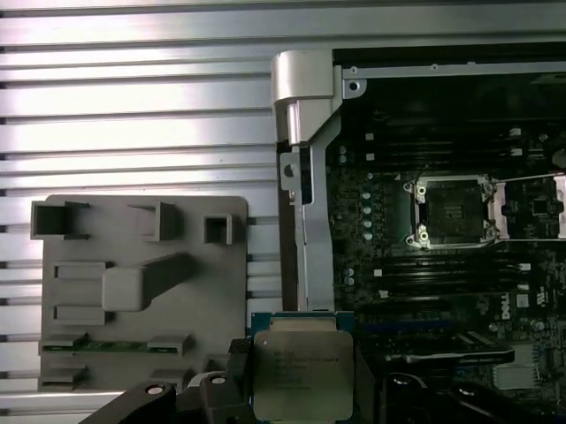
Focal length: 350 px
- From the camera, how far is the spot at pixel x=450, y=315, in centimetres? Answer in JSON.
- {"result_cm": 35.8}
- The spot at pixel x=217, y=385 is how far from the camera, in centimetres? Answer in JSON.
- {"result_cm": 10.5}
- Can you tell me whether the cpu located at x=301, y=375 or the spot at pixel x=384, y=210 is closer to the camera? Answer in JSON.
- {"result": "cpu located at x=301, y=375"}
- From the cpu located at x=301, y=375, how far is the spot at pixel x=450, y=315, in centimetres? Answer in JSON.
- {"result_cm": 27.0}
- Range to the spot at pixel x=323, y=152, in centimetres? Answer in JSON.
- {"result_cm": 22.8}
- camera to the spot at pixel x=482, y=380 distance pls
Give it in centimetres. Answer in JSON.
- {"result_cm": 35.7}
